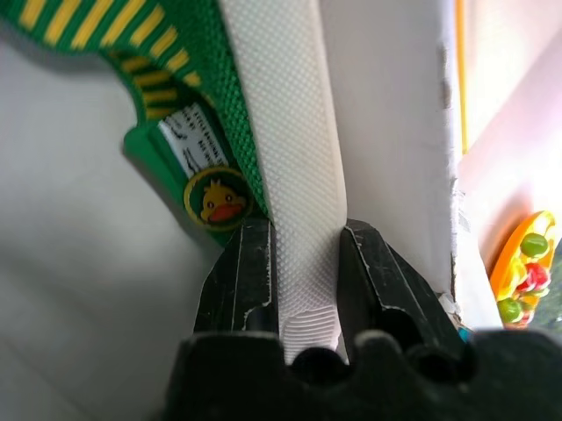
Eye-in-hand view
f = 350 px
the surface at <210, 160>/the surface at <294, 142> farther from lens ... the surface at <210, 160>
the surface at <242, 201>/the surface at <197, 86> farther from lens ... the surface at <242, 201>
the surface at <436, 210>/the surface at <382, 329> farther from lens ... the surface at <436, 210>
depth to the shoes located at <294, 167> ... 8 cm
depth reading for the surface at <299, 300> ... 9 cm
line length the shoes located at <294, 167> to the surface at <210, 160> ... 3 cm
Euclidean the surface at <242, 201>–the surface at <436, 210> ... 6 cm
